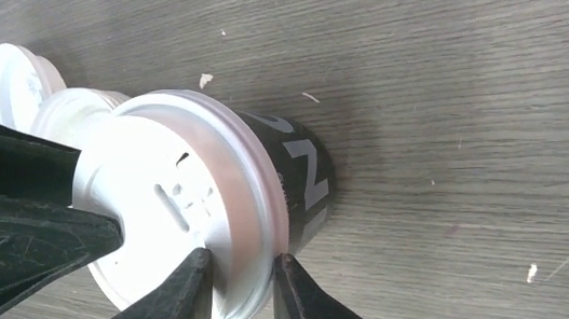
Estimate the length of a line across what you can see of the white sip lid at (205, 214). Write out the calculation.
Actual size ~ 8.0 cm
Endpoints: (74, 177), (286, 238)
Apparent size = sqrt((286 - 74)**2 + (238 - 177)**2) = 221 px
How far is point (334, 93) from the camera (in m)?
0.221
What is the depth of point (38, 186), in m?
0.189
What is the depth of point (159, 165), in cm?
15.1
